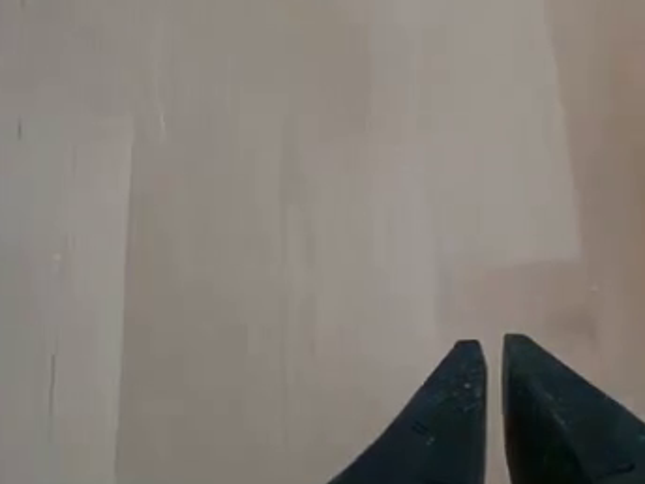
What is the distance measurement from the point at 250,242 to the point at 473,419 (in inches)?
4.99

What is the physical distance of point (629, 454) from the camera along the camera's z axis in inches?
2.32

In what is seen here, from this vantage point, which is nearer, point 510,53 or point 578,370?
point 578,370

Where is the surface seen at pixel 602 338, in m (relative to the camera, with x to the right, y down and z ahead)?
(0.084, 0.029, 0.173)

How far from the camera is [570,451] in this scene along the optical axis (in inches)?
2.44

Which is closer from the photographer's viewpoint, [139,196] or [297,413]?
[297,413]

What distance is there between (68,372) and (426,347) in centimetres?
10.0

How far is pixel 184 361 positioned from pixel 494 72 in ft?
0.44

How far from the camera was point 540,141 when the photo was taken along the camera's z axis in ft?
0.64

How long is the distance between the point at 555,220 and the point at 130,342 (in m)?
0.13

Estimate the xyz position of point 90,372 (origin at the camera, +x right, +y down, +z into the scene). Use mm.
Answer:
(-63, 37, 182)

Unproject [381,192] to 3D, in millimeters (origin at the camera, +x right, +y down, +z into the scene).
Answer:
(19, -15, 192)

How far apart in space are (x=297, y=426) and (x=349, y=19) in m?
0.13

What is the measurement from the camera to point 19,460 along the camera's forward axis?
17.6 centimetres

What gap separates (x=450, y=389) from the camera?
8.0 centimetres

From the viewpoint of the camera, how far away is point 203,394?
0.582ft

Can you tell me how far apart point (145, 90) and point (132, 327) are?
0.250 feet

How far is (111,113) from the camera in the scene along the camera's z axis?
0.21m

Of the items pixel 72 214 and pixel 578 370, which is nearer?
pixel 578 370

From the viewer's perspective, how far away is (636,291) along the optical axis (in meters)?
0.18

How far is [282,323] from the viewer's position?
182 mm
